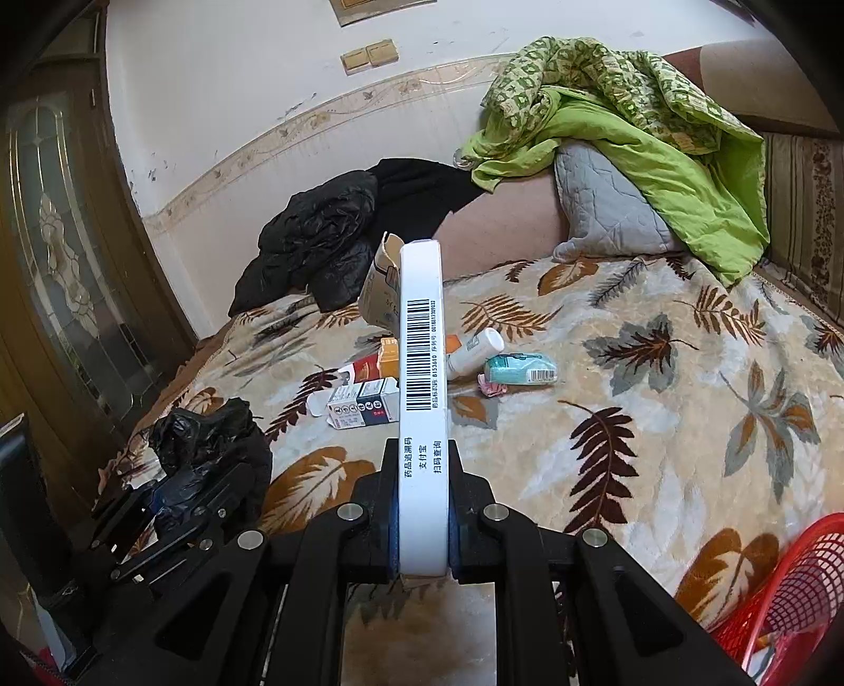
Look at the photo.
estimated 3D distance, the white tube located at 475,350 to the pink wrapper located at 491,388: 0.043 m
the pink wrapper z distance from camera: 0.334 m
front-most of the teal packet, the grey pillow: The teal packet
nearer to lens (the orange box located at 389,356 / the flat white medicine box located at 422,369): The flat white medicine box
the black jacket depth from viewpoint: 0.716 m
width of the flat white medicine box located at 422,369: 0.014 m
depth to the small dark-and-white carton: 0.352 m
